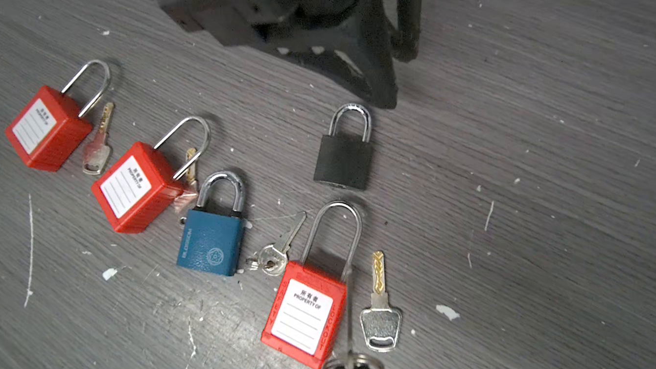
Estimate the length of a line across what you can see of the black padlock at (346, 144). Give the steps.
Real span ≈ 3.3 cm
Edges: (321, 139), (373, 150)
Span in the image = √((373 − 321)² + (150 − 139)²) = 53 px
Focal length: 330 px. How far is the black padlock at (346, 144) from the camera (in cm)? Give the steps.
Distance from the camera = focal length × real span ÷ span in the image = 330 × 3.3 ÷ 53 = 20.5 cm
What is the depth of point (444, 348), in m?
0.185
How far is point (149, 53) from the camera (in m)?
0.254
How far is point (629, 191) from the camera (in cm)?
18.0
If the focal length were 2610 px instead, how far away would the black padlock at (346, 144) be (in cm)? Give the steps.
Distance from the camera = focal length × real span ÷ span in the image = 2610 × 3.3 ÷ 53 = 162.5 cm
